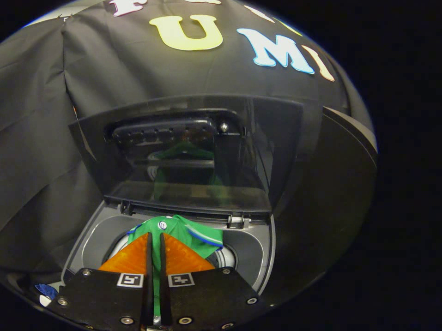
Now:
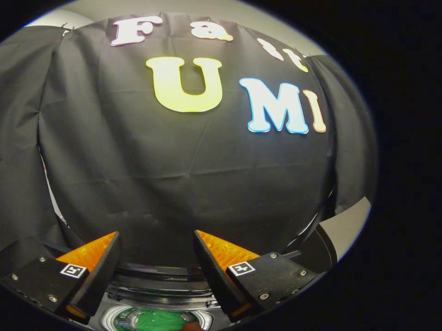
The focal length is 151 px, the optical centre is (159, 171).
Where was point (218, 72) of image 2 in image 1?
[214, 23]
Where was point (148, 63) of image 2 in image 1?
[150, 22]
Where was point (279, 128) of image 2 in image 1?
[284, 65]
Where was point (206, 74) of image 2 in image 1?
[203, 25]
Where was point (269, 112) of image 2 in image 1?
[271, 52]
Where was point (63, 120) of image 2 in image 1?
[87, 70]
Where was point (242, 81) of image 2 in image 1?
[239, 30]
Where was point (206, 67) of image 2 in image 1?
[203, 20]
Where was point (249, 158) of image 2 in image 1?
[259, 87]
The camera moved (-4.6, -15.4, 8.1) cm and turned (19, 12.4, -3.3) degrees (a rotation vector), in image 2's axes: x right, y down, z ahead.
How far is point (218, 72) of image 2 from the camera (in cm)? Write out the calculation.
Same point in image 1: (214, 23)
Lens distortion: too large to triangulate
Depth by eye ~ 48.9 cm
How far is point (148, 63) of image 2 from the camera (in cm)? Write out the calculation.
Same point in image 1: (150, 22)
Lens distortion: too large to triangulate
Depth by eye ~ 48.3 cm
